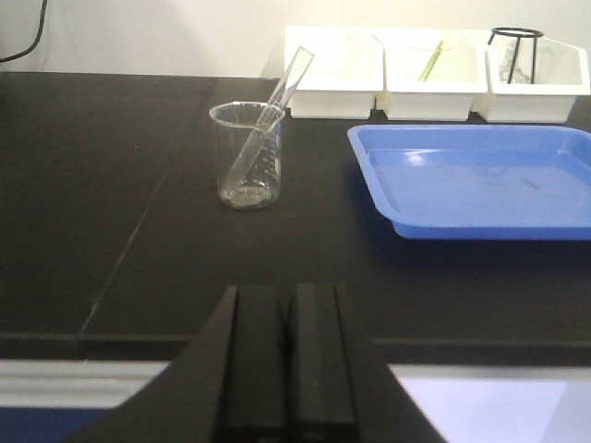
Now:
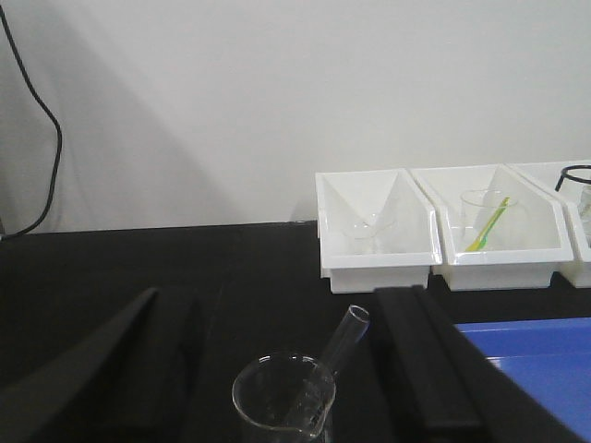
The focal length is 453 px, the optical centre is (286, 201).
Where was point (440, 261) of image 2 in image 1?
[381, 88]
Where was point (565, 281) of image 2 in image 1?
[480, 117]
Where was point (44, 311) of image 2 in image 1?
[43, 116]
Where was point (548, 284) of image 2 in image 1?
[465, 118]
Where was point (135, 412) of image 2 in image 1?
on the gripper
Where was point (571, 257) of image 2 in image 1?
[485, 90]
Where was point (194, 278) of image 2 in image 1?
[174, 105]
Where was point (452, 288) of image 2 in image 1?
[389, 117]
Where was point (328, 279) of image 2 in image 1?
[289, 110]
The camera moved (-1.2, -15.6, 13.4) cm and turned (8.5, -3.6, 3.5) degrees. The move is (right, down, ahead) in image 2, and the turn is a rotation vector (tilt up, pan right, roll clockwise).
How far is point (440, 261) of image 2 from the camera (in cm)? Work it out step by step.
Match in image 1: (381, 88)
Lens distortion: small
With the camera's turn undone = (381, 88) rotated by (-8.5, 3.6, -3.5) degrees = (403, 150)
Disparity in y = 150 - 261 = -111 px
Pixels from centre = 150 - 201 = -51 px
Depth = (focal length * move down - pixels from centre * move ahead) / disparity = (453 * (-15.6) - (-51) * 13.4) / (-111) = (-7066.8 - (-683.4)) / (-111) = -6383.4 / (-111) = 57.5 cm
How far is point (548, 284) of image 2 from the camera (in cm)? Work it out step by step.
Match in image 1: (465, 118)
Lens distortion: small
With the camera's turn undone = (465, 118) rotated by (-8.5, 3.6, -3.5) degrees = (492, 173)
Disparity in y = 173 - 284 = -111 px
Pixels from centre = 173 - 201 = -28 px
Depth = (focal length * move down - pixels from centre * move ahead) / disparity = (453 * (-15.6) - (-28) * 13.4) / (-111) = (-7066.8 - (-375.2)) / (-111) = -6691.6 / (-111) = 60.3 cm
